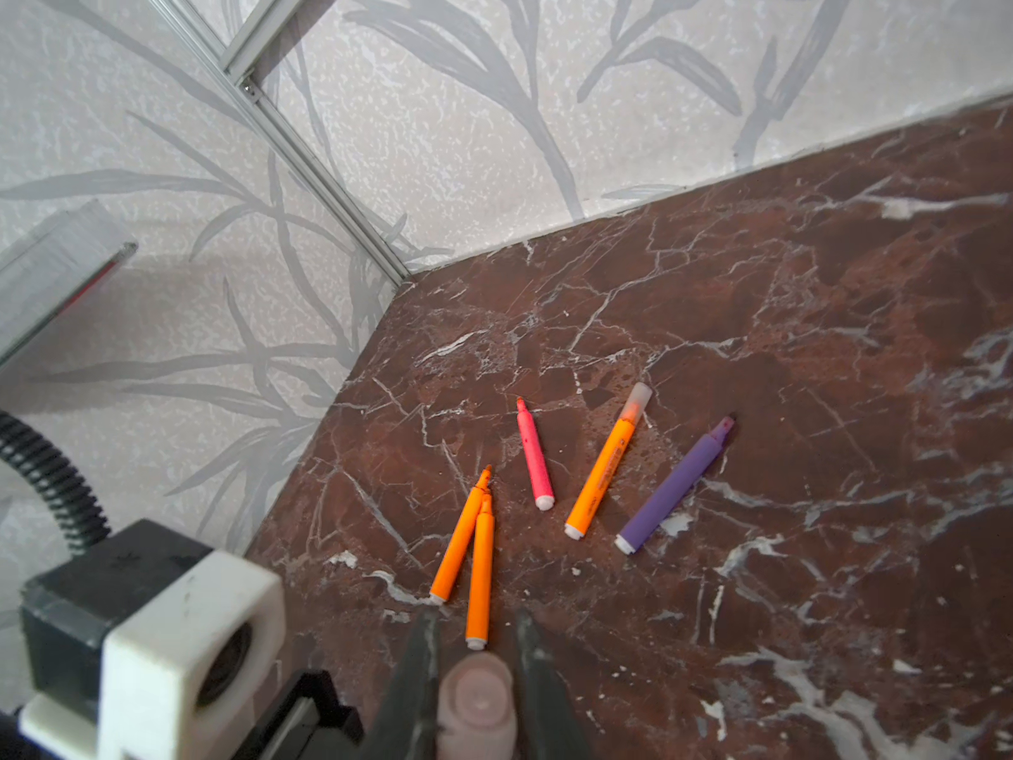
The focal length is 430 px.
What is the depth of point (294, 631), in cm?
45.2
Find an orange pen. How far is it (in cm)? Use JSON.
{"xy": [621, 434], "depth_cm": 34.7}
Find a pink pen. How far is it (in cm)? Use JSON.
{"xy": [541, 484], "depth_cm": 36.4}
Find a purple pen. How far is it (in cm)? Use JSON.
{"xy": [672, 489], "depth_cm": 30.0}
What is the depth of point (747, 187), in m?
0.438
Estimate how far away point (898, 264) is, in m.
0.310
